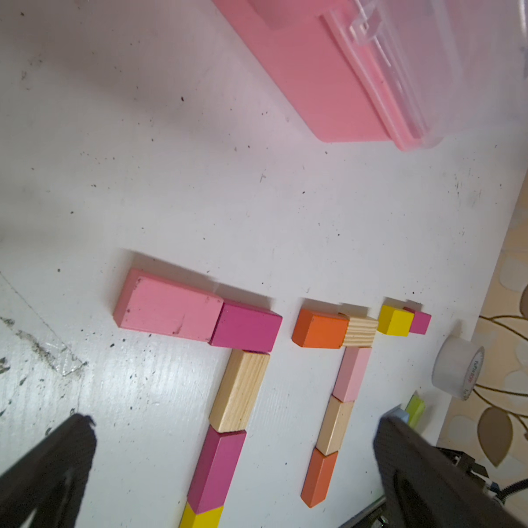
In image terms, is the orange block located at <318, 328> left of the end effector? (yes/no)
no
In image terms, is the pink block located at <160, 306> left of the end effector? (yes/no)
yes
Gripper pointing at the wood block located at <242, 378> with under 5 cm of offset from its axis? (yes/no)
no
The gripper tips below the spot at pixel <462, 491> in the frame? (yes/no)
no
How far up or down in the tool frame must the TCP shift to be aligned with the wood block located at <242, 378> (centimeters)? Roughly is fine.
down 8 cm
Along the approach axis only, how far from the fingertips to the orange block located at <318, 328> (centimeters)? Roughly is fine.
15 cm
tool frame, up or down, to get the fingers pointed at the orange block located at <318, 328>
down
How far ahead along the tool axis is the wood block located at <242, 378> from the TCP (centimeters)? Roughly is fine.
10 cm
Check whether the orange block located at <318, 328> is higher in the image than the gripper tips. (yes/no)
yes
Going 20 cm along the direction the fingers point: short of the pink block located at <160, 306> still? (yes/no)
no
